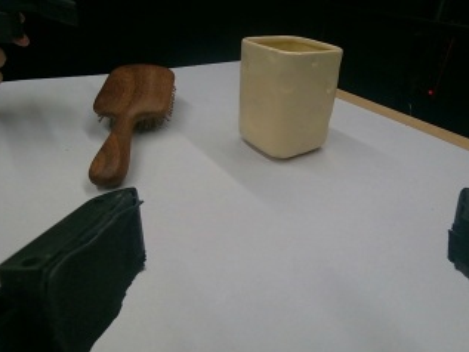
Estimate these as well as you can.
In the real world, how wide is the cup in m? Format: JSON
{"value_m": 0.096}
